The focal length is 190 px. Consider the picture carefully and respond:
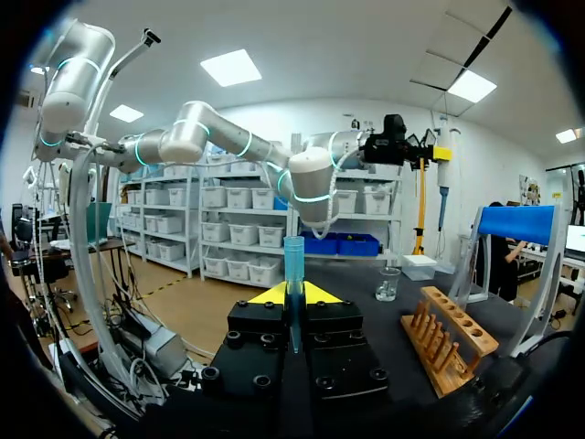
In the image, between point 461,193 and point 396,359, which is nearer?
point 396,359

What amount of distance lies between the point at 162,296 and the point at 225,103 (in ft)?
9.474

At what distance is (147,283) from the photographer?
70.14 inches

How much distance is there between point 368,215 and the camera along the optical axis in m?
1.869

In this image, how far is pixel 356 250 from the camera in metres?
1.828

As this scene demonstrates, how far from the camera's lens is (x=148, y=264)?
2363 millimetres

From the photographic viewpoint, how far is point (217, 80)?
1.899 metres

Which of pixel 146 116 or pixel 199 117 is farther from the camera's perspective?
pixel 146 116

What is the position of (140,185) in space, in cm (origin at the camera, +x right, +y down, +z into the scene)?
(-297.5, -54.8, 276.2)

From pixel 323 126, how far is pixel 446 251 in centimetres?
250.0

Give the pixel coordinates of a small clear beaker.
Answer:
(387, 285)

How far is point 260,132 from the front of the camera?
2599mm

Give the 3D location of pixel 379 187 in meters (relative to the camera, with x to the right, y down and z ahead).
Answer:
(0.808, -0.261, 1.741)

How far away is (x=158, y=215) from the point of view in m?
2.545

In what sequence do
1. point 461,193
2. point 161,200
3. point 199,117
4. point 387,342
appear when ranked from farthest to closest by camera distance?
point 161,200 → point 461,193 → point 199,117 → point 387,342

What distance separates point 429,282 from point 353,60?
7.296 feet

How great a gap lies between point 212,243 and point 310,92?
2411 mm

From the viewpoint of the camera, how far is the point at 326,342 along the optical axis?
71mm
